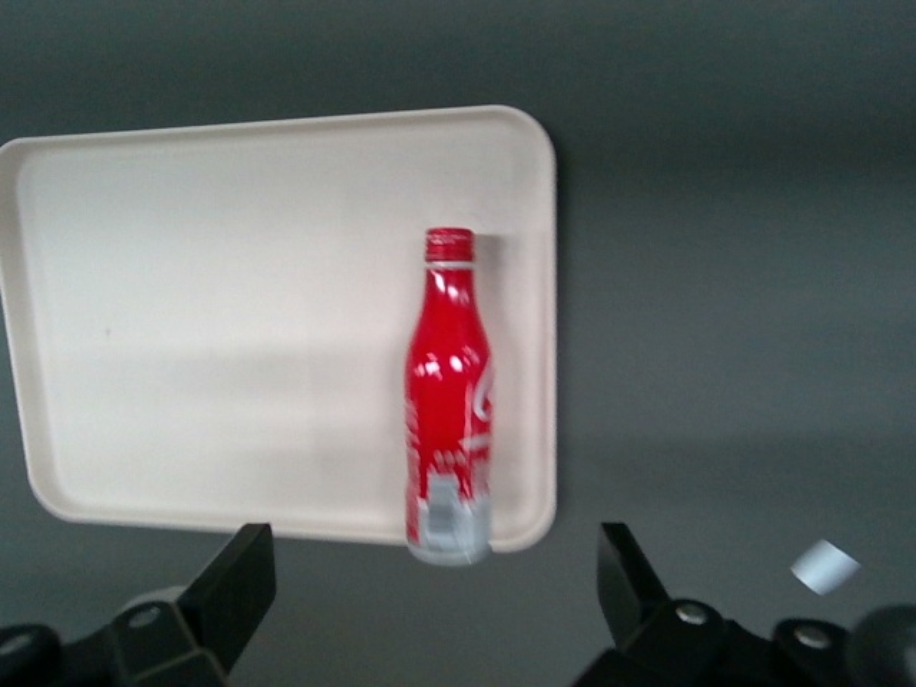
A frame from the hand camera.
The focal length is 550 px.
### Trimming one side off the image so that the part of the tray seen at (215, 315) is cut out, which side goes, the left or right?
Left.

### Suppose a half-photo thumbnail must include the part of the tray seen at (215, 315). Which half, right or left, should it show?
Left.

